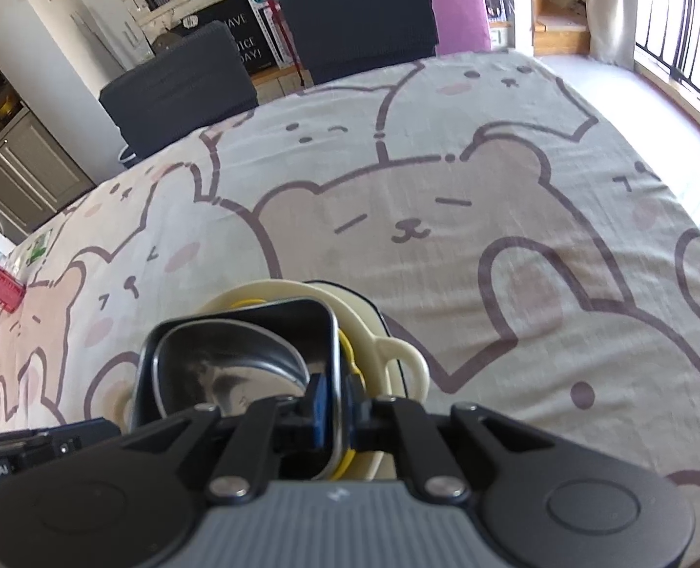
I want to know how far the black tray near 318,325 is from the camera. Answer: ~0.185 meters.
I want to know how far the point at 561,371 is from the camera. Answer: ~0.229 meters.
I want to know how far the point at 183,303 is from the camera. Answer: ~0.348 meters.
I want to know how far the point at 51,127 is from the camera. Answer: ~1.516 meters.
